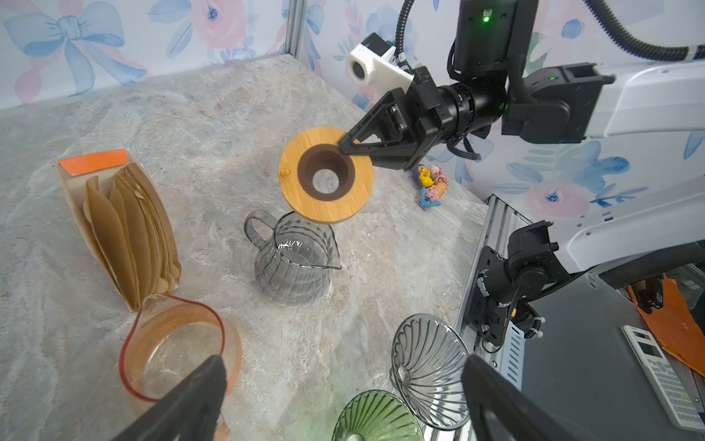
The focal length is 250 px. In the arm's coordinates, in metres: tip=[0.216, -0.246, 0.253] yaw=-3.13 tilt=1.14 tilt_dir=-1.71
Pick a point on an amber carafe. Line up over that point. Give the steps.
Amber carafe: pixel (175, 344)
Spot straight below the gripper: (278, 409)
Error right in the image ≈ -0.124 m
Error up in the image ≈ 0.057 m
Image right, in the arm's axes = (cos(yaw), sin(yaw)) = (cos(-3.13), sin(-3.13)) = (-1.000, -0.012)
Image up, in the arm's axes = (-sin(yaw), cos(yaw)) = (0.012, -1.000)
Move = error right · image right + error up · image up = -0.124 · (-1.000, -0.012) + 0.057 · (0.012, -1.000) = (0.125, -0.056) m
Goal = tip + move = (0.216, -0.246) + (0.125, -0.056) = (0.341, -0.302) m
Length of the move = √(0.125² + (-0.056)²) = 0.137 m
Lined up before moving (within 0.02 m)? 0.137 ≥ 0.02, so no
